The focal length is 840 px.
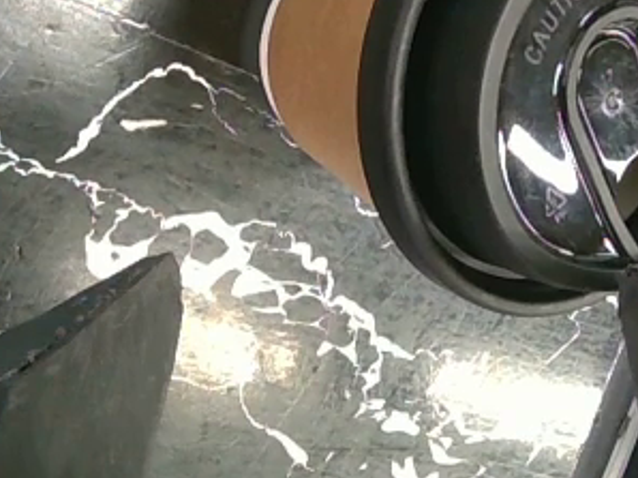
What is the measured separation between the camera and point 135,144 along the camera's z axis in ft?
0.707

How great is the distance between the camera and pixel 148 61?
0.692 feet

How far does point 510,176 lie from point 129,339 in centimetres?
6.5

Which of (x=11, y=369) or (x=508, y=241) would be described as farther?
(x=508, y=241)

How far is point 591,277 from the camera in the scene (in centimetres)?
14.9

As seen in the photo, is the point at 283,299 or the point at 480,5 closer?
the point at 480,5

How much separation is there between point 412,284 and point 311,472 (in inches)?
2.60

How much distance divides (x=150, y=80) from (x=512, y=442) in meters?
0.182

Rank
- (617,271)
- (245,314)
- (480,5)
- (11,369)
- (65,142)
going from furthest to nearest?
(245,314)
(65,142)
(617,271)
(480,5)
(11,369)

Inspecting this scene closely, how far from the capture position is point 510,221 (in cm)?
13.7

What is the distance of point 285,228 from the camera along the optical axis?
24.0cm

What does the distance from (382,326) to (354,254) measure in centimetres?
2.7

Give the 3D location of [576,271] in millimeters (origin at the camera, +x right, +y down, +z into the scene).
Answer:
(46, 6, 147)

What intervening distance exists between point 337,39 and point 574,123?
4.9 cm

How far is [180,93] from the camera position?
0.217 meters

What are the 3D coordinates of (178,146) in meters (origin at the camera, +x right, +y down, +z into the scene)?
(-0.036, -0.024, 0.220)

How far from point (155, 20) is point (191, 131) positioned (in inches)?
1.17

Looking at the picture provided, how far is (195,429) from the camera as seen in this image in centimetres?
24.6

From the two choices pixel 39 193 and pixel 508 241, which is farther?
pixel 39 193

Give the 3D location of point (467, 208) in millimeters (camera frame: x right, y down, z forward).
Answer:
(25, -5, 137)

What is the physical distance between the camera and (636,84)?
0.147m

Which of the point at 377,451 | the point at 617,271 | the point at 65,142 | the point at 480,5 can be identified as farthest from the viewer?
the point at 377,451

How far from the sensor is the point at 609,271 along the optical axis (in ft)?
0.490
